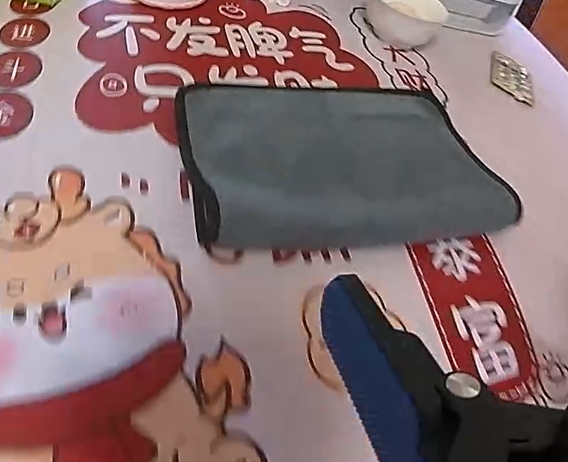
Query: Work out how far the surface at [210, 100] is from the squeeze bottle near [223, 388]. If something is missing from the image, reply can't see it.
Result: can't see it
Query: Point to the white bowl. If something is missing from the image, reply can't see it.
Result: [404, 11]
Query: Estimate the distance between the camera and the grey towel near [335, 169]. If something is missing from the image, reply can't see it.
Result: The grey towel near [335, 169] sits about 16.1 in away.
